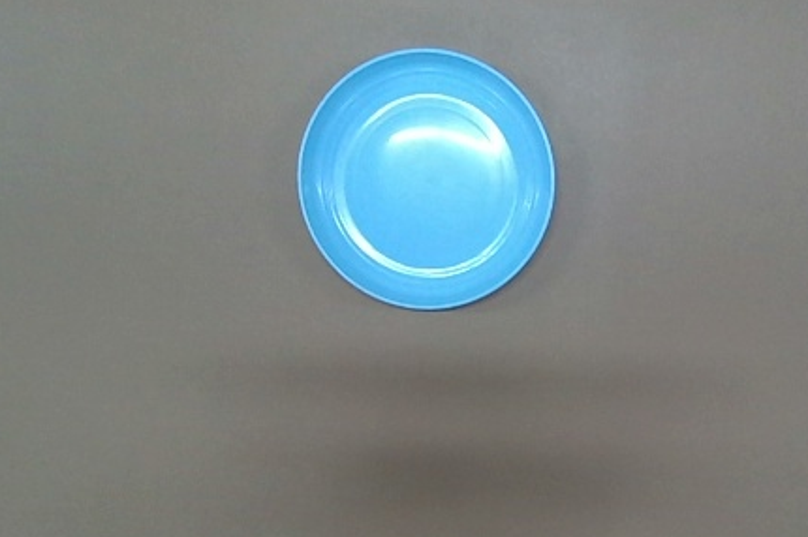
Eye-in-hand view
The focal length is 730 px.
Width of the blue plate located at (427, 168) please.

approximately 19.5 cm

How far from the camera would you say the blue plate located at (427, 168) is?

approximately 57.2 cm

